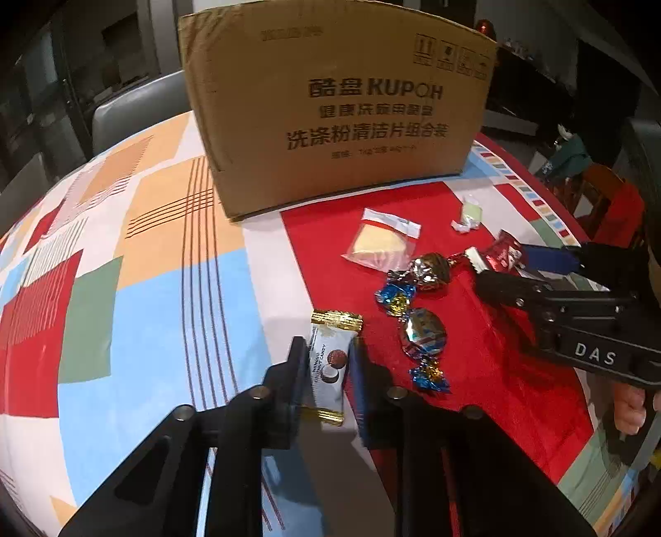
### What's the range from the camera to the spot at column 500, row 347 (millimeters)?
125 mm

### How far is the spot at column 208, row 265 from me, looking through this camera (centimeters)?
15.9 cm

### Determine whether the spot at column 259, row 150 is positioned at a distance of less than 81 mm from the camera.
Nope

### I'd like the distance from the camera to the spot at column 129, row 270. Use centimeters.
15.6 cm

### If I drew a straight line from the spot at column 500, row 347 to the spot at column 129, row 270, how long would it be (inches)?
10.6 in

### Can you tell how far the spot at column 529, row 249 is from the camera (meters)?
0.143 m

